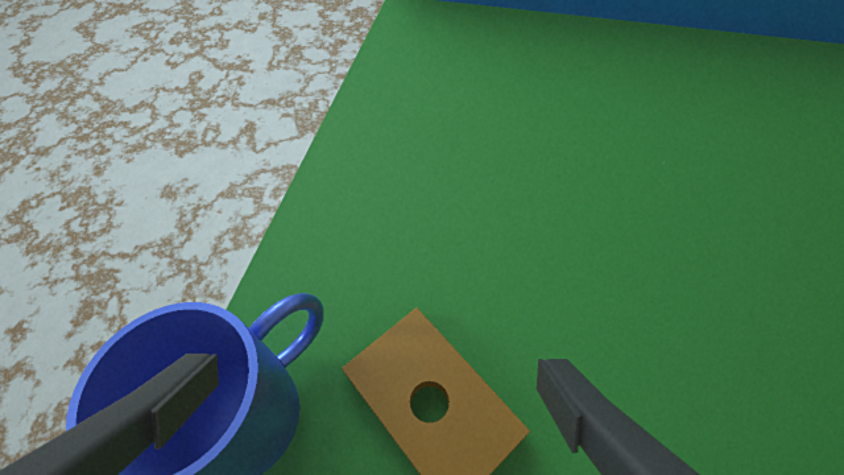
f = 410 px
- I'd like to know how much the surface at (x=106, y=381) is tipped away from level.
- 90°
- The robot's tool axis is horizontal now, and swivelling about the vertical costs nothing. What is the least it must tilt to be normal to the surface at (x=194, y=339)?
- 2°
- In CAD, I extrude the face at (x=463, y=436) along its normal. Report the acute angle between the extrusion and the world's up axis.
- 0°
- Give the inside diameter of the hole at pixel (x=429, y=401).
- 25 mm
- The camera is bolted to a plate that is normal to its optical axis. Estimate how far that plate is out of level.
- 32°
